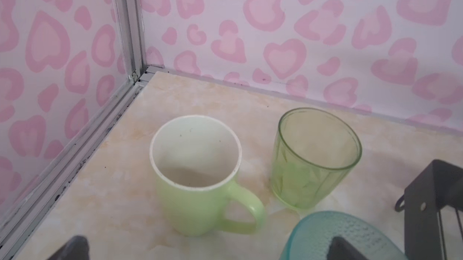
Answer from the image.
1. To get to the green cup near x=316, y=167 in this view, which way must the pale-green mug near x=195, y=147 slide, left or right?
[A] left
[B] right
B
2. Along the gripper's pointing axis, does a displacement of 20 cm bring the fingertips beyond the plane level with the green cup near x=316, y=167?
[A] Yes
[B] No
A
